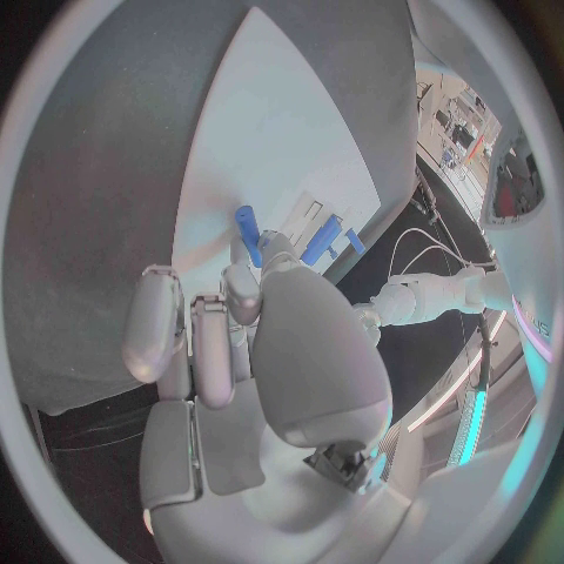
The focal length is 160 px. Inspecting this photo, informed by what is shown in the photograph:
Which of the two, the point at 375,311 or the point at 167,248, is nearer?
the point at 167,248

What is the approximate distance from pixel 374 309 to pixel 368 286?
0.376 m

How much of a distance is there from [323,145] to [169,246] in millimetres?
147

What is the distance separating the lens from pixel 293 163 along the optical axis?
0.116m

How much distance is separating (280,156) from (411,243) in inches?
30.47

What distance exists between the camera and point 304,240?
19.4 centimetres

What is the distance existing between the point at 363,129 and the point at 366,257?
706 millimetres

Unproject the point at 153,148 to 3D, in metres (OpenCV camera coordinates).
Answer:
(-0.066, -0.057, 0.058)

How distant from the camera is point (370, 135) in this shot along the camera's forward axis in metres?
0.137

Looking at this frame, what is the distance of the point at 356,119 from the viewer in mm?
111

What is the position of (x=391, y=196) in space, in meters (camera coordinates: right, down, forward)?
(0.307, -0.182, 0.333)

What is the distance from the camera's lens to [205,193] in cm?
9.3

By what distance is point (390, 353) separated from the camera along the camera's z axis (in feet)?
2.549

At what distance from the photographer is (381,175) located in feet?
0.716

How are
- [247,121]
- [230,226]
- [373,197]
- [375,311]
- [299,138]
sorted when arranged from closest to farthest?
[247,121], [299,138], [230,226], [373,197], [375,311]

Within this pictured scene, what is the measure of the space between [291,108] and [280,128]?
0.014 meters

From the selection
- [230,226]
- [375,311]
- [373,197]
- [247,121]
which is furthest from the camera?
[375,311]

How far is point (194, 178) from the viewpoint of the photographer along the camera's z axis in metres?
0.081

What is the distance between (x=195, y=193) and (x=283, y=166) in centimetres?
6.9

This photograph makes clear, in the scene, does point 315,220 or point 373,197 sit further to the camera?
point 373,197

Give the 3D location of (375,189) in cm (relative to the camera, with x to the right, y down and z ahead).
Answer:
(18.4, -13.8, 24.3)

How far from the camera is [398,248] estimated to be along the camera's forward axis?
23.92 inches

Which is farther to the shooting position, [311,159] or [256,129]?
[311,159]
